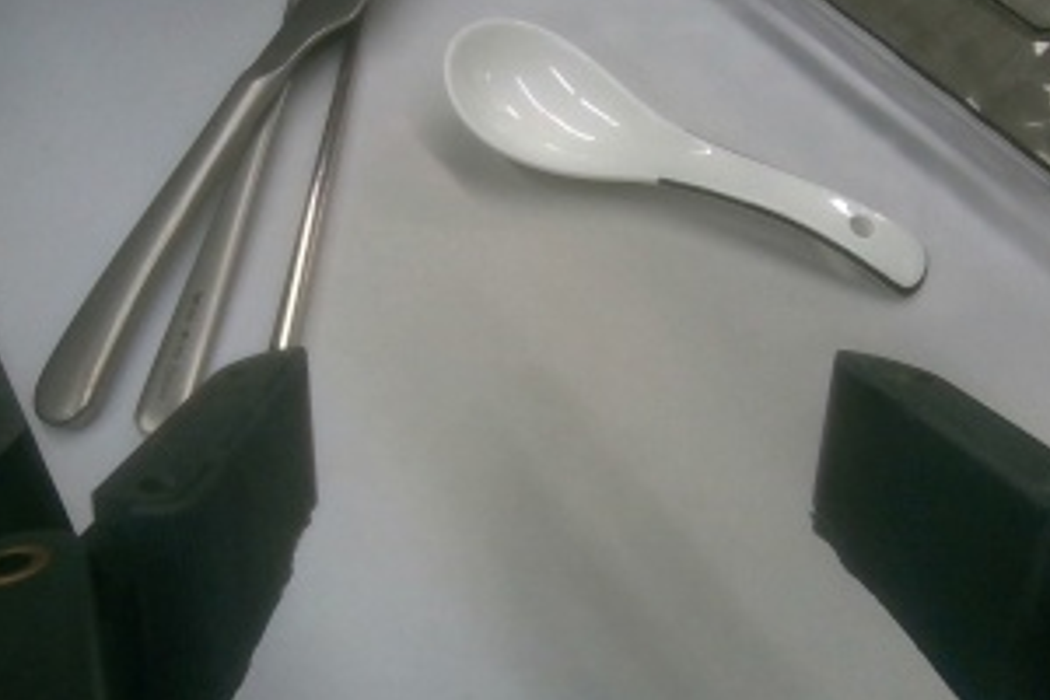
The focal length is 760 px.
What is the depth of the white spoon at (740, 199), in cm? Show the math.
True size ≈ 13.3 cm
Opposite edges: (450, 54), (916, 287)
Apparent size = √((916 − 450)² + (287 − 54)²) = 521 px
Depth = focal length × true size / apparent size = 760 × 13.3 / 521 = 19.4 cm
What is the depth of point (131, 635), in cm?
6.7
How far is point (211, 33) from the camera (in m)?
0.24
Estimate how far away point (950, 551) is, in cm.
7.6
